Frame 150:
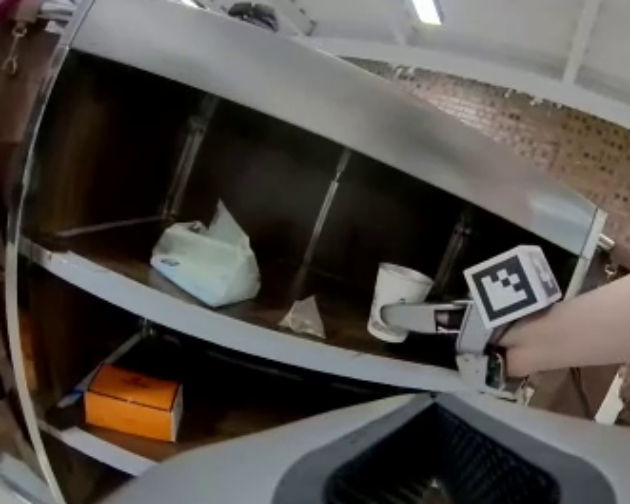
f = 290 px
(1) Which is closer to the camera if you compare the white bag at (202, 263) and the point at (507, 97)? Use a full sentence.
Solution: When the white bag at (202, 263) and the point at (507, 97) are compared by distance to the camera, the closer is the white bag at (202, 263).
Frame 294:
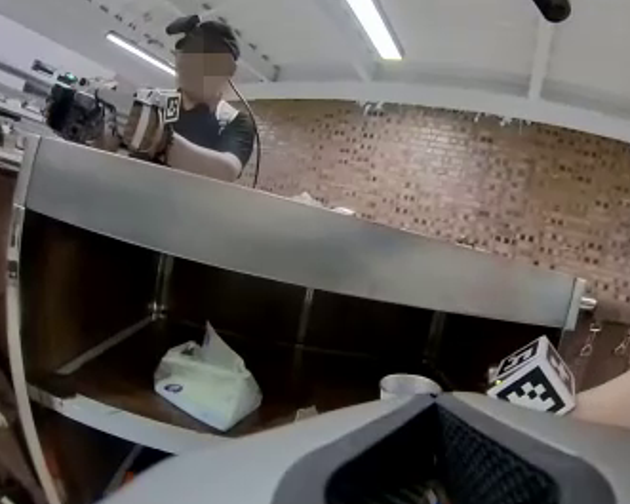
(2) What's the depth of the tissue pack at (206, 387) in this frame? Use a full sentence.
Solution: Looking through the camera, the tissue pack at (206, 387) is about 0.40 metres away.
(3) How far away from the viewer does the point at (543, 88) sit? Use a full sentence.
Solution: Seen from the camera, the point at (543, 88) lies at a depth of 1.77 metres.
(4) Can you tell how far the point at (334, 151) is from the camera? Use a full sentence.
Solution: From the lens, the point at (334, 151) is about 2.80 metres away.
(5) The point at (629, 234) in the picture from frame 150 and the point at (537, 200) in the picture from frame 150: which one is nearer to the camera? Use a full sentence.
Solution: Of the point at (629, 234) in the picture from frame 150 and the point at (537, 200) in the picture from frame 150, the one in front from the camera's view is the point at (537, 200) in the picture from frame 150.
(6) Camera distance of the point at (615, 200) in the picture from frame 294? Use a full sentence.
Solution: The camera is separated from the point at (615, 200) in the picture from frame 294 by 1.42 metres.
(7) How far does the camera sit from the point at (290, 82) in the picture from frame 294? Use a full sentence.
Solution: The camera is separated from the point at (290, 82) in the picture from frame 294 by 3.18 metres.
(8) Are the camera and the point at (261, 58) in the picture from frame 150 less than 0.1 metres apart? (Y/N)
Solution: N
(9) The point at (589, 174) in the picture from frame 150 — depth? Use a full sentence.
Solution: In camera coordinates, the point at (589, 174) in the picture from frame 150 has a depth of 1.52 metres.
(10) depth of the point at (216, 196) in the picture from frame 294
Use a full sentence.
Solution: The distance from the camera to the point at (216, 196) in the picture from frame 294 comes out to 0.29 metres.
